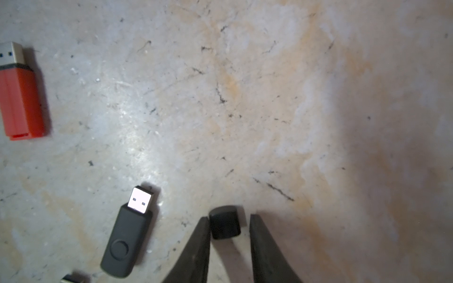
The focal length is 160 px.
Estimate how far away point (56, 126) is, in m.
0.10
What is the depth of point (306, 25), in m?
0.09
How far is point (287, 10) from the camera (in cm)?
9.1
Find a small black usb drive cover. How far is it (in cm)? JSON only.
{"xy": [132, 222], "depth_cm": 9.5}
